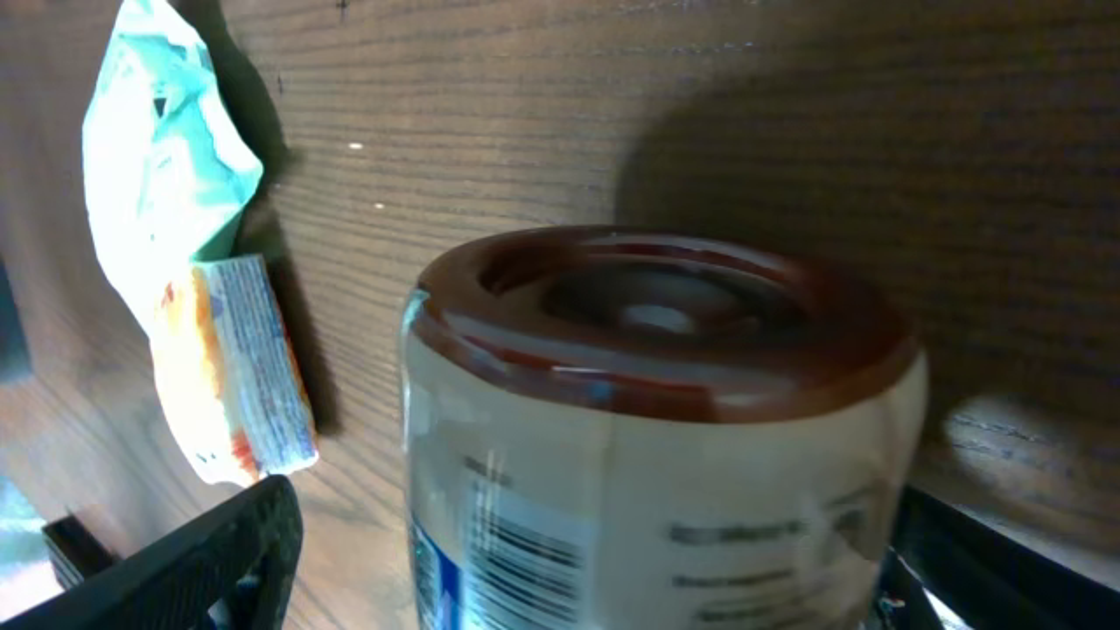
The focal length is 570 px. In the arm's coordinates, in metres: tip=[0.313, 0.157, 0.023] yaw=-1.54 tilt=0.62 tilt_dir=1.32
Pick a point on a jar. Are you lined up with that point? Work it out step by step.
Jar: at (662, 391)
Where the gripper would land if lowered vertically: (647, 438)
Error right in the picture ≈ 0.025 m
Error up in the picture ≈ 0.036 m
Picture right, in the arm's axes = (cos(yaw), sin(yaw)) = (cos(-1.54), sin(-1.54)) = (0.031, -1.000)
Picture up, in the arm's axes = (-sin(yaw), cos(yaw)) = (1.000, 0.031)
Move = error right * picture right + error up * picture up = 0.025 * (0.031, -1.000) + 0.036 * (1.000, 0.031) = (0.037, -0.024) m
Goal = tip + move = (0.313, 0.157) + (0.037, -0.024) = (0.350, 0.133) m
Length of the move = sqrt(0.037^2 + (-0.024)^2) = 0.044 m
Lined up (within 0.02 m)? 0.044 >= 0.02, so no
